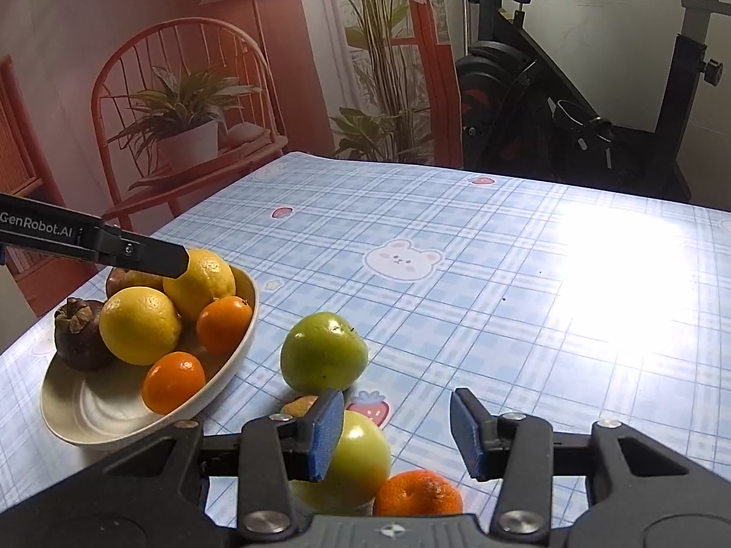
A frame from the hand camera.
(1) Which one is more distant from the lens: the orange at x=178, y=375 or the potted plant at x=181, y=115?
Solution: the potted plant
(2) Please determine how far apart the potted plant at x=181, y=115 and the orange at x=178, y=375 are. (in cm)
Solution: 77.0 cm
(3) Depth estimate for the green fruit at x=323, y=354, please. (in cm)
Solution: 22.2 cm
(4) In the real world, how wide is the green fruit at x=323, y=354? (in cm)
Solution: 4.7 cm
